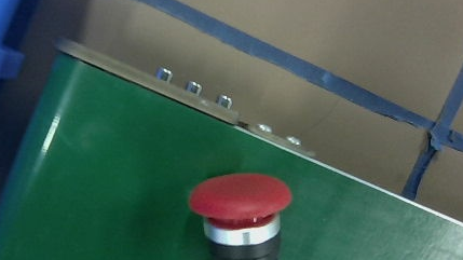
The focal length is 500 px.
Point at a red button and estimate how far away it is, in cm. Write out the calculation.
Pixel: (240, 200)
Endpoints: (190, 201), (290, 201)
Size in pixels = 290 - 190 = 100 px
Actual size ≈ 4.3 cm
Distance from the camera = focal length * actual size / size in pixels = 500 * 4.3 / 100 = 21.5 cm
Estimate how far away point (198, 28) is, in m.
0.28
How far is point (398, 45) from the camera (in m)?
0.29
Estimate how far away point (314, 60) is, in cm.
28.6
